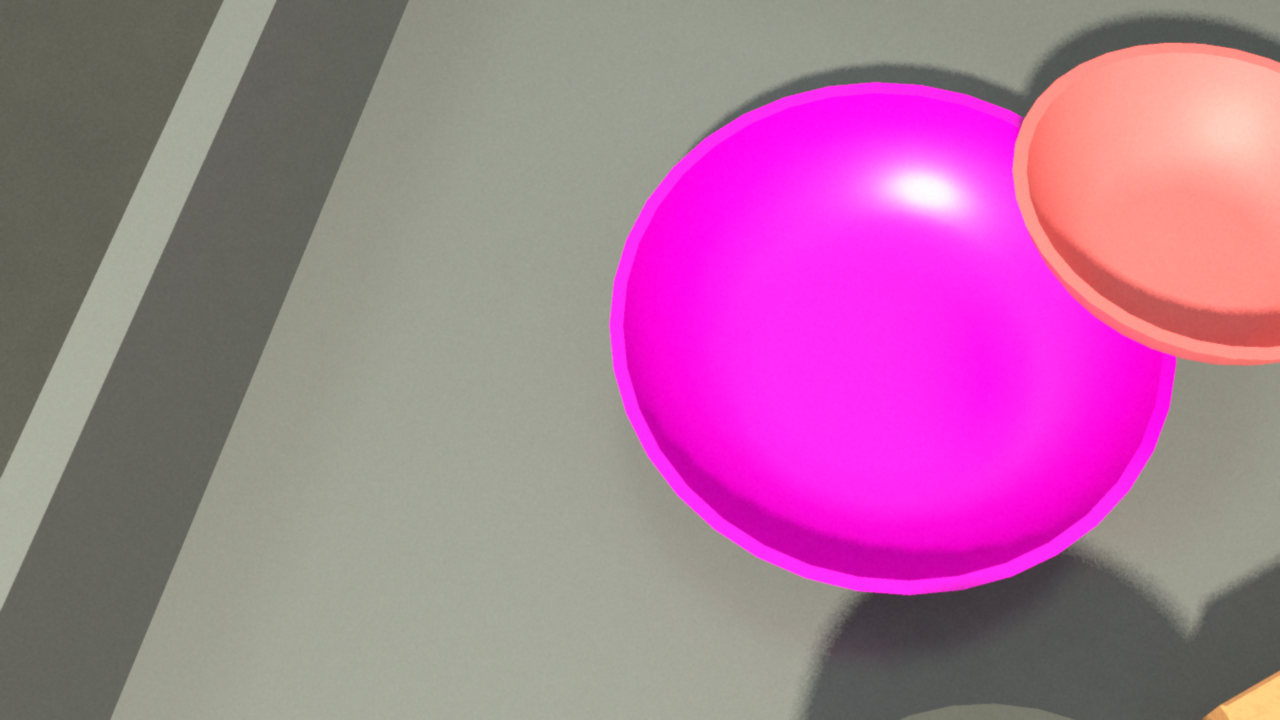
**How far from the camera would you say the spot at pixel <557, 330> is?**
41.3 cm

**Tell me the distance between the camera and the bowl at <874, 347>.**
40.5 cm

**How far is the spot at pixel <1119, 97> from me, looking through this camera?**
38.7 cm

